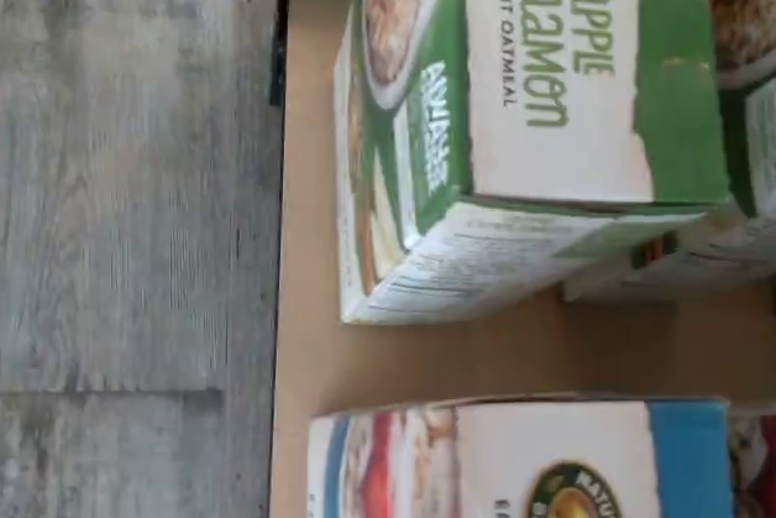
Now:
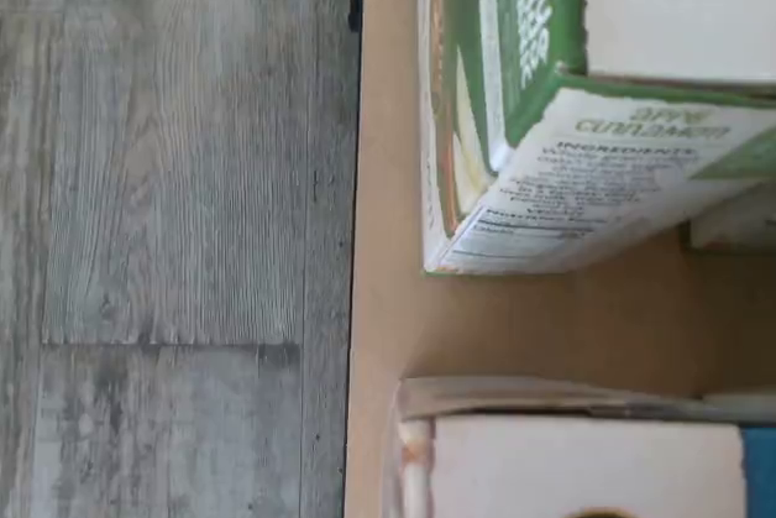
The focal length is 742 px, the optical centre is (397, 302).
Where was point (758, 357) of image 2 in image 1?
[620, 394]
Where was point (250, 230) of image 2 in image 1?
[175, 283]
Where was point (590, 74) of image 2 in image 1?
[476, 194]
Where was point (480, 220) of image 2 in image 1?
[393, 283]
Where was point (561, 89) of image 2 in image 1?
[456, 203]
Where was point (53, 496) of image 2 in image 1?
out of view
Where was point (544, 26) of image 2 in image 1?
[444, 159]
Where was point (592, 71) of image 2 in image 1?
[477, 192]
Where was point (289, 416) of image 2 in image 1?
[212, 456]
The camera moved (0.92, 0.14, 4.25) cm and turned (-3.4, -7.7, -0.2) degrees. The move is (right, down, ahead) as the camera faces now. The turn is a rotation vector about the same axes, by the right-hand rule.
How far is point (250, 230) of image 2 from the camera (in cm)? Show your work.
Same point in image 1: (175, 283)
Lens distortion: small
With the camera's turn undone = (175, 283) rotated by (3.4, 7.7, 0.2) degrees = (280, 239)
Disparity in x = 280 − 250 = 30 px
Pixels from centre = 280 − 397 = -117 px
Depth = (focal length × move right − pixels from centre × move ahead) ÷ disparity = (742 × 0.92 − (-117) × 4.25) ÷ 30 = (682.64 − (-497.25)) ÷ 30 = 1179.89 ÷ 30 = 39.3 cm
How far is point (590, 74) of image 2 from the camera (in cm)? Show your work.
Same point in image 1: (476, 194)
Lens distortion: small
With the camera's turn undone = (476, 194) rotated by (3.4, 7.7, 0.2) degrees = (581, 146)
Disparity in y = 146 − 74 = 72 px
Pixels from centre = 146 − 302 = -156 px
Depth = (focal length × move down − pixels from centre × move ahead) ÷ disparity = (742 × 0.14 − (-156) × 4.25) ÷ 72 = (103.88 − (-663)) ÷ 72 = 766.88 ÷ 72 = 10.7 cm
